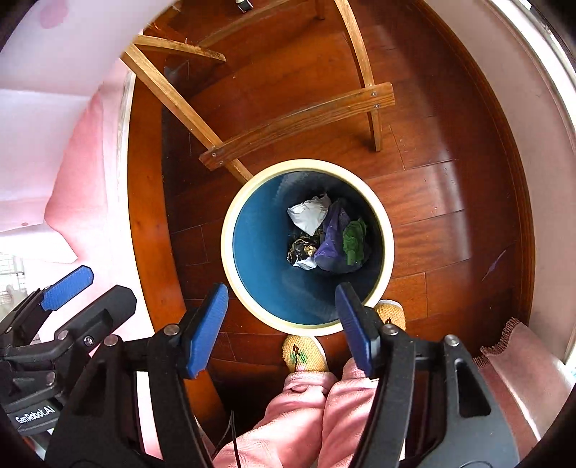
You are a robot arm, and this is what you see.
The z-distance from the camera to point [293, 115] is 35 centimetres.
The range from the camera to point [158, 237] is 49 centimetres.
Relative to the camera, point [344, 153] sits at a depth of 53 centimetres.
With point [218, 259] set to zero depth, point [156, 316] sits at -27 centimetres.
